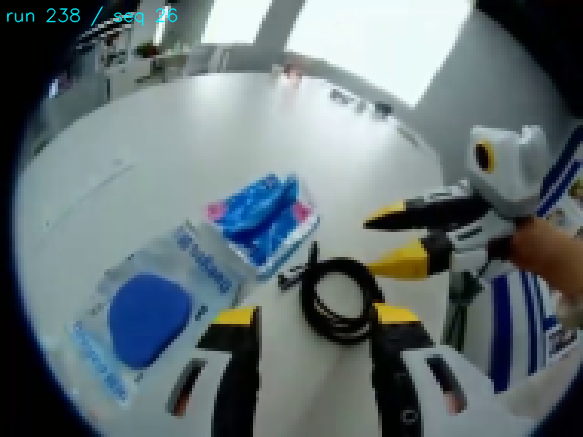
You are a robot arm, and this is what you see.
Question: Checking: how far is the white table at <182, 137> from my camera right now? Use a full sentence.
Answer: The distance between the lens and the white table at <182, 137> is 29.4 cm.

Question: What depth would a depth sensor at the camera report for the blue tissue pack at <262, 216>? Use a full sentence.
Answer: The depth of the blue tissue pack at <262, 216> is 22.3 cm.

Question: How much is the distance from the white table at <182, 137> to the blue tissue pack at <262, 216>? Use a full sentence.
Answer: The direct distance between the white table at <182, 137> and the blue tissue pack at <262, 216> works out to 26.5 cm.

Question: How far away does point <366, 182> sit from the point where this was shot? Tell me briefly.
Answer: From the lens, point <366, 182> is about 40.3 cm away.

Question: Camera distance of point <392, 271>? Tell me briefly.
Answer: Point <392, 271> sits 13.9 cm from the camera.

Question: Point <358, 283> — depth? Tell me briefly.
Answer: The scene depth at point <358, 283> is 23.7 cm.

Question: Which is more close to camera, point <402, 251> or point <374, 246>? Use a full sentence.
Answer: Between point <402, 251> and point <374, 246>, the one closer to the camera is point <402, 251>.

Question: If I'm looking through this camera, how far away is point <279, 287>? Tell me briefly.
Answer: The distance from the camera to point <279, 287> is 20.2 cm.

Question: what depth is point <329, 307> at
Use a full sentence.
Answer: In this image, the depth of point <329, 307> is roughly 20.6 cm.

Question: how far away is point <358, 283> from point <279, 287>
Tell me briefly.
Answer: As the crow flies, point <279, 287> to point <358, 283> is 10.3 cm.

